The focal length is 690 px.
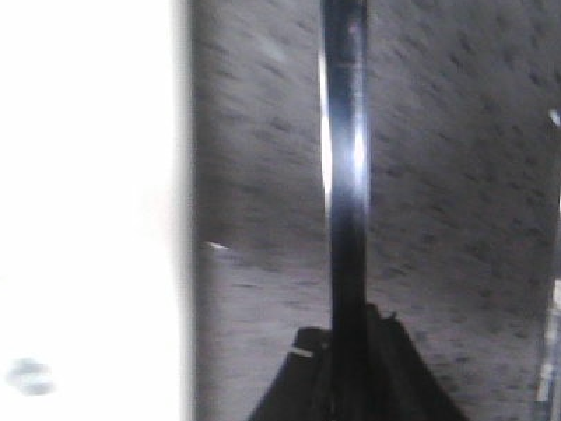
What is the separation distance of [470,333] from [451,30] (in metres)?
0.075

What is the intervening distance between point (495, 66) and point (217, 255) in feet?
0.261

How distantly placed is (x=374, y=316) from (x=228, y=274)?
0.195 feet

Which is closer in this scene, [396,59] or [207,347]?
[396,59]

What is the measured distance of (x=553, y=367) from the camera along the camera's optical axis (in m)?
0.172

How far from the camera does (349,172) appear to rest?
119 mm

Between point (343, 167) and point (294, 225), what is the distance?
0.049 metres

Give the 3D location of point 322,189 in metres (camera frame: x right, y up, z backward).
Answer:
(0.010, 0.005, -0.164)

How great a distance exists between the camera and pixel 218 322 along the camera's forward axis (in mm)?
174

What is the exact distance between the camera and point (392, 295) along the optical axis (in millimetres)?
169

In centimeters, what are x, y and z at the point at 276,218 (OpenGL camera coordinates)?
(-0.1, -0.2, -16.6)

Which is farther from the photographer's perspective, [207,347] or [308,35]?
[207,347]

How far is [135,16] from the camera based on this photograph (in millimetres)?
153

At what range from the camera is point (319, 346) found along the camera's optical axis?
104mm

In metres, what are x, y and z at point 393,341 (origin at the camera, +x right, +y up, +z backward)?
(0.017, -0.020, -0.105)

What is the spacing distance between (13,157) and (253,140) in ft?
0.180

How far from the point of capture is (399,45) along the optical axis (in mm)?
153

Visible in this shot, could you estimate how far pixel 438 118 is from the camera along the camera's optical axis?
157 millimetres

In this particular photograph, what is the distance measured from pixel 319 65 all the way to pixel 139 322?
76 mm

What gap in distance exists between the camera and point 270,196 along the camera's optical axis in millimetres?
165
